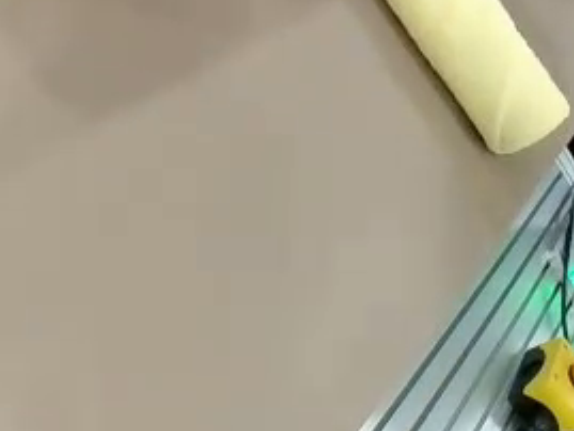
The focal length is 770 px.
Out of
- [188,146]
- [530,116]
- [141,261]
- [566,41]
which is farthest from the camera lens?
[566,41]

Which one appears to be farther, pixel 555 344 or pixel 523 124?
pixel 555 344

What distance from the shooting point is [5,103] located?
1.187 ft

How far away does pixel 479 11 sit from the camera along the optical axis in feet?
1.909

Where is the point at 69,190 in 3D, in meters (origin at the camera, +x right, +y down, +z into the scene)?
(-0.106, -0.013, 0.367)

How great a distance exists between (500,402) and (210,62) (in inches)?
19.29

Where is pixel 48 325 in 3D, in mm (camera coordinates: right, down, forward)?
(-108, 48, 334)

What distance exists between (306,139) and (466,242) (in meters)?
0.156

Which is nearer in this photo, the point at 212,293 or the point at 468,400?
the point at 212,293

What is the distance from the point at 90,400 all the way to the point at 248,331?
0.335ft

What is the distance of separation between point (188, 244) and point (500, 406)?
48.1 centimetres

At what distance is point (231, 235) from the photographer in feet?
1.388

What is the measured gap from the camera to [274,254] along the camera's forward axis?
439 mm

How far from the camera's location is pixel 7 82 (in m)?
0.366

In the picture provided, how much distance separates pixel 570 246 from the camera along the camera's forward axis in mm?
973

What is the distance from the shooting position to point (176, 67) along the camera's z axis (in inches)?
17.46

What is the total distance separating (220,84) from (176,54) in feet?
0.109

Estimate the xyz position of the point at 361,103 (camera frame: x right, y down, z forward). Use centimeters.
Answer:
(5.2, -8.0, 54.5)

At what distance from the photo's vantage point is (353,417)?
43.1cm

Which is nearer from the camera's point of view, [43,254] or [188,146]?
[43,254]

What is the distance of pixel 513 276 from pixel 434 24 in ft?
1.258

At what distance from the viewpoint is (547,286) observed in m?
0.906

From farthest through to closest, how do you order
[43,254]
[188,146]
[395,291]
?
[395,291] > [188,146] > [43,254]
